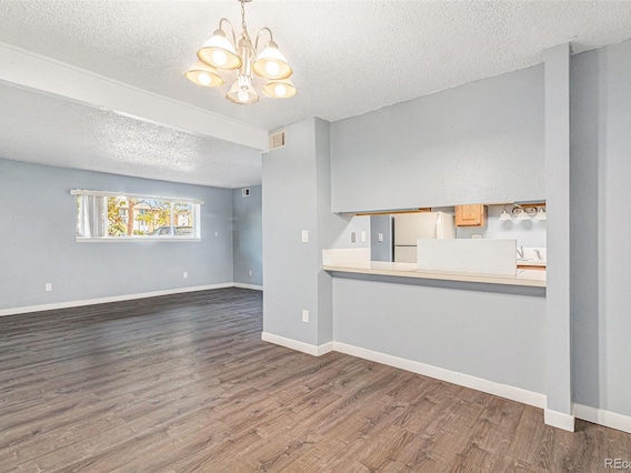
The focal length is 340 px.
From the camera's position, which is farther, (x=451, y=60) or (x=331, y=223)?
(x=331, y=223)

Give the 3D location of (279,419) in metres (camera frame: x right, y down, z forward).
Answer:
(-0.24, 1.22, 2.24)

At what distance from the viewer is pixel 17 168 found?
17.6 ft

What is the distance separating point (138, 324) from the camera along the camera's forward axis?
4.73 metres

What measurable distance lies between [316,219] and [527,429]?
92.5 inches

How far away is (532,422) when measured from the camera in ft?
7.02

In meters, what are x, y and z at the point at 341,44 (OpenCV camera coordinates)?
(0.17, -1.22, 2.13)

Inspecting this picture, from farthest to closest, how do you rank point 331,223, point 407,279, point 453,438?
point 331,223, point 407,279, point 453,438

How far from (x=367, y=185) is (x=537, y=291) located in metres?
1.67

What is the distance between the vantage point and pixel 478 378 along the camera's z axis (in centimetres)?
261

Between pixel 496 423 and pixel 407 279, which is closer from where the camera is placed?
pixel 496 423

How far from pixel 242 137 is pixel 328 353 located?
248 centimetres

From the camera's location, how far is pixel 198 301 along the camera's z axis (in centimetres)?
640

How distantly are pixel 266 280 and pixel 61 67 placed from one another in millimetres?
2626

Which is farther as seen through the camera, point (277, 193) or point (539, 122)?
point (277, 193)

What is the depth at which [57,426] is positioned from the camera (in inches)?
86.0

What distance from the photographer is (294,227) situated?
3645 millimetres

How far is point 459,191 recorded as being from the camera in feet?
8.87

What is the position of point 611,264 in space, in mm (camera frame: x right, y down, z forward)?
(1861, 178, 2076)

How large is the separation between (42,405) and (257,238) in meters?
5.43

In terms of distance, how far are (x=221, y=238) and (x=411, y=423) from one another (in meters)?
6.78

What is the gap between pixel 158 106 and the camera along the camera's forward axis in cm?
293

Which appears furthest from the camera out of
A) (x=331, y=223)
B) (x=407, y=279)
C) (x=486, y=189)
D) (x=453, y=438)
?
(x=331, y=223)
